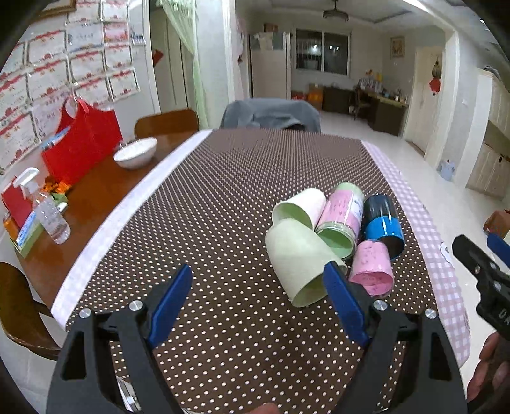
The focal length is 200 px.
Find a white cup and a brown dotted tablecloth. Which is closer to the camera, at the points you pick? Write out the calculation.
White cup: pixel (303, 207), depth ≈ 27.9 cm
Brown dotted tablecloth: pixel (223, 204), depth ≈ 39.6 cm
Compare the depths: 27.9 < 39.6
Closer to the camera: white cup
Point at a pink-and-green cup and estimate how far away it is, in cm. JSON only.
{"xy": [343, 217], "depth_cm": 26.4}
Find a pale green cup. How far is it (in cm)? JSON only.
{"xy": [296, 261], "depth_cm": 21.4}
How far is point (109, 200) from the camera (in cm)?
43.4
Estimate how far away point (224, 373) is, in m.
0.168
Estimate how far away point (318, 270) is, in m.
0.193
